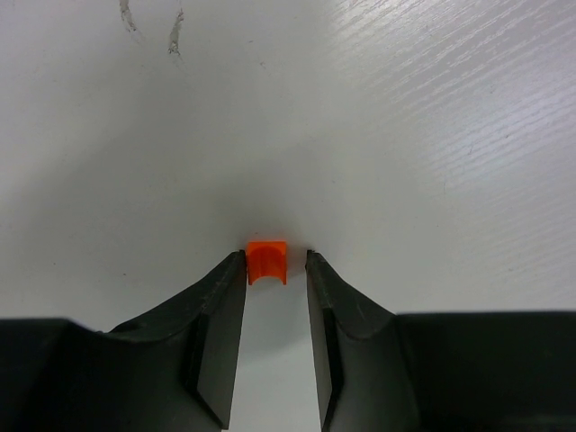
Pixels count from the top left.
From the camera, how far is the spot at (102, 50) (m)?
Around 0.113 m.
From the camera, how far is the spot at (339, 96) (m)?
Around 0.118 m.
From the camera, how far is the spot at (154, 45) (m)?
Around 0.112 m.
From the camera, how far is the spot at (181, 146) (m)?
Around 0.127 m.
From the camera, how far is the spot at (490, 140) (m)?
Around 0.125 m.
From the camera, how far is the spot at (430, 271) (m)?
Around 0.152 m.
